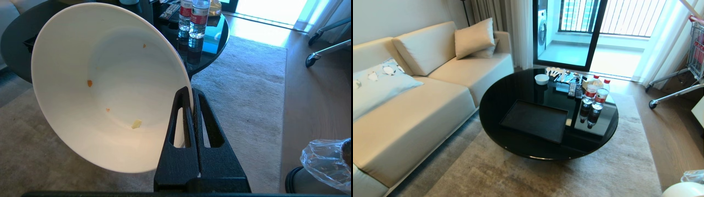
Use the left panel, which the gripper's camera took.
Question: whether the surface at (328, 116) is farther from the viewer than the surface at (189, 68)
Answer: yes

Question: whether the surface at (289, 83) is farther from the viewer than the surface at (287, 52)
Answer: no

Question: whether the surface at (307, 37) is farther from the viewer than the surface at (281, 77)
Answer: yes

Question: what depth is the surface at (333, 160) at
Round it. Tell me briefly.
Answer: The surface at (333, 160) appears at a camera distance of 0.5 m.

